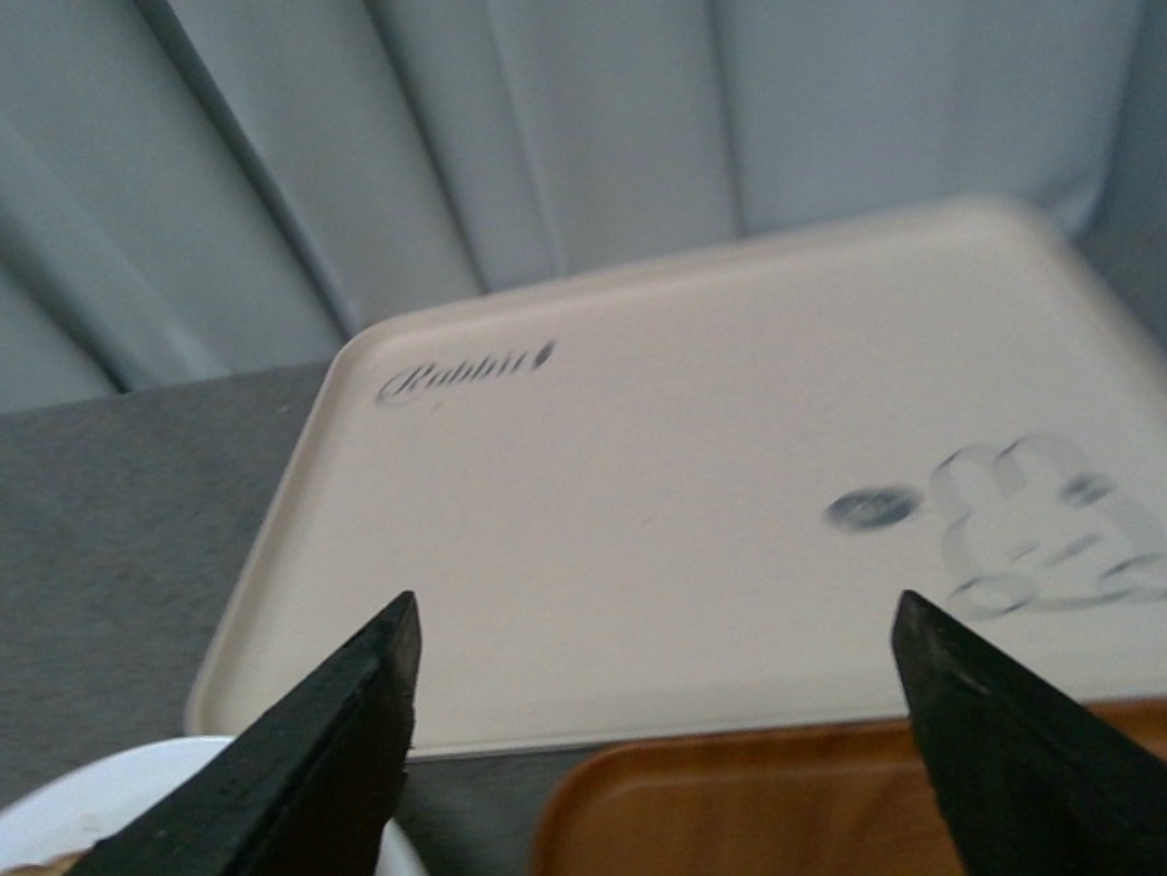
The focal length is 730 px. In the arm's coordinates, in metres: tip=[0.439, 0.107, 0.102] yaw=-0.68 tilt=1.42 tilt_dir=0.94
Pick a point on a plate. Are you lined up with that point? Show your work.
Plate: at (82, 807)
Where the gripper would land if it went straight down: below the picture
Gap right in the picture ~ -0.220 m
Gap up in the picture ~ 0.048 m
Picture right, in the arm's axes = (cos(yaw), sin(yaw)) = (cos(-0.68), sin(-0.68)) = (0.778, -0.629)
Picture up, in the arm's axes = (-sin(yaw), cos(yaw)) = (0.629, 0.778)
Move = gap right * picture right + gap up * picture up = -0.220 * (0.778, -0.629) + 0.048 * (0.629, 0.778) = (-0.141, 0.176) m
Target = tip + move = (0.439, 0.107) + (-0.141, 0.176) = (0.298, 0.283) m
Length of the move = sqrt((-0.141)**2 + 0.176**2) = 0.226 m
Lined up (within 0.02 m)? 0.226 >= 0.02, so no
